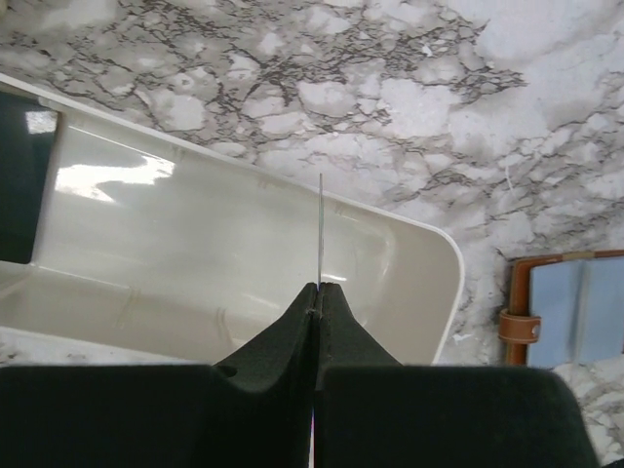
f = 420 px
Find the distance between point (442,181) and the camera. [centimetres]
~31 cm

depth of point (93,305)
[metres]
~0.23 m

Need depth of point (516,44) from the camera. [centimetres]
~32 cm

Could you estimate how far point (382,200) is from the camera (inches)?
~12 in

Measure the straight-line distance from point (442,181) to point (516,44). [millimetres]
~123 mm

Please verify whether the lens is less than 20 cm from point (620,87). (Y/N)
N

